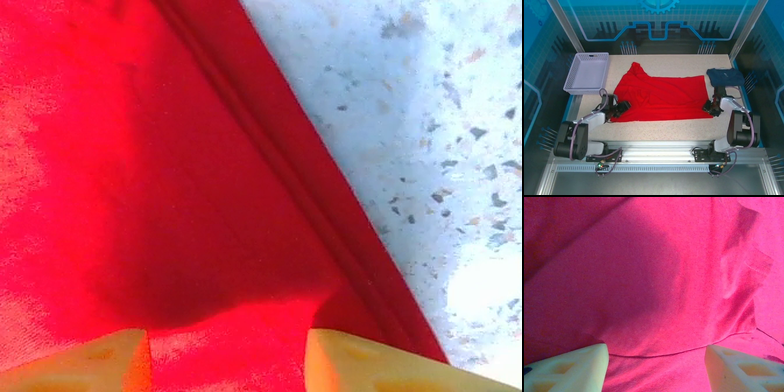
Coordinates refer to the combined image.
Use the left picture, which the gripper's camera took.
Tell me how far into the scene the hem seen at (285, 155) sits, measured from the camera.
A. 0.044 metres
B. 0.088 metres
B
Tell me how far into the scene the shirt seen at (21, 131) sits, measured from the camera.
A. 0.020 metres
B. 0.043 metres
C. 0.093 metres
C
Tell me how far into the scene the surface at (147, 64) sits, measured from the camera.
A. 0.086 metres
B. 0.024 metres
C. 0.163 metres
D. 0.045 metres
A
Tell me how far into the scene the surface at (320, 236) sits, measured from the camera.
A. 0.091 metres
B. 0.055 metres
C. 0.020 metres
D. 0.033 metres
A
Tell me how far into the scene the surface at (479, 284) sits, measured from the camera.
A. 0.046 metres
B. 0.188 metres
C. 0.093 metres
C
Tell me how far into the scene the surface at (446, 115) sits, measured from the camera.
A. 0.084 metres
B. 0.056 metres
A
